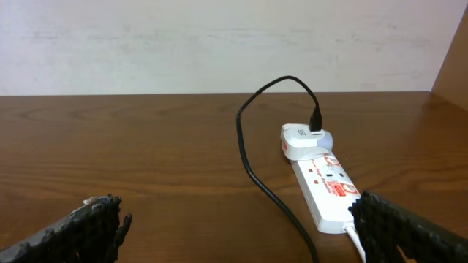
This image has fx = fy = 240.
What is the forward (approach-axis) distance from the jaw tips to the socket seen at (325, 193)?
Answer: 15.7 centimetres forward.
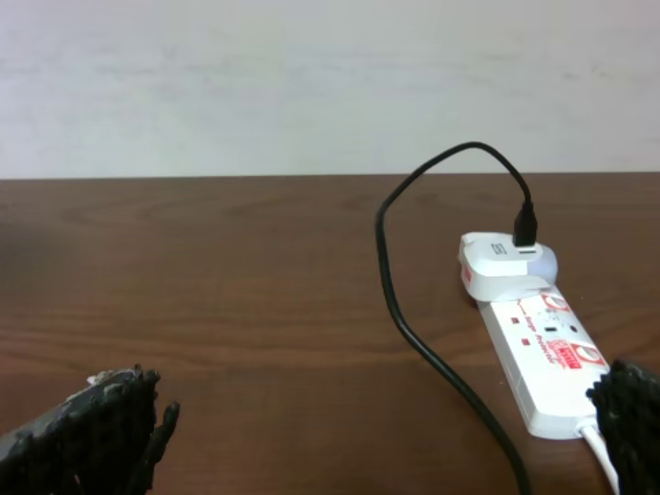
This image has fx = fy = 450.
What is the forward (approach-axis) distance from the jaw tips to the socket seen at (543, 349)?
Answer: 17.1 centimetres forward.
